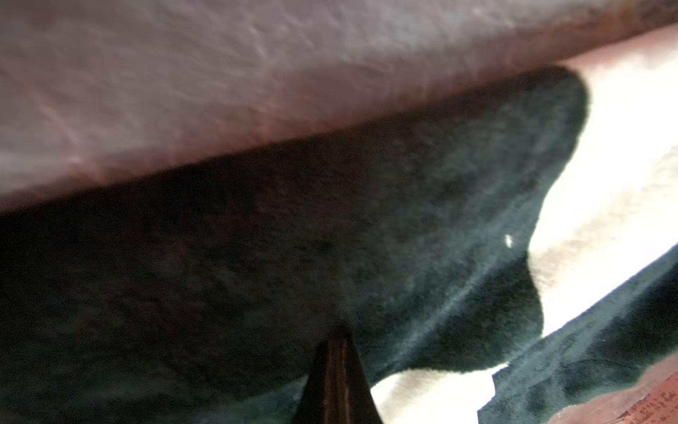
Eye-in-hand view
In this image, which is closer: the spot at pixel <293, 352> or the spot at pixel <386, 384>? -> The spot at pixel <293, 352>.
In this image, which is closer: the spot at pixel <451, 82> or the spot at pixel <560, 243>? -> The spot at pixel <451, 82>.
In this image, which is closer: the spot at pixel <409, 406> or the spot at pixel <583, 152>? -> The spot at pixel <583, 152>.
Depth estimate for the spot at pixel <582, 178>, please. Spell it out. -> Seven centimetres.
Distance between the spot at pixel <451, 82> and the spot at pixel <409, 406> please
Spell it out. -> Thirteen centimetres.
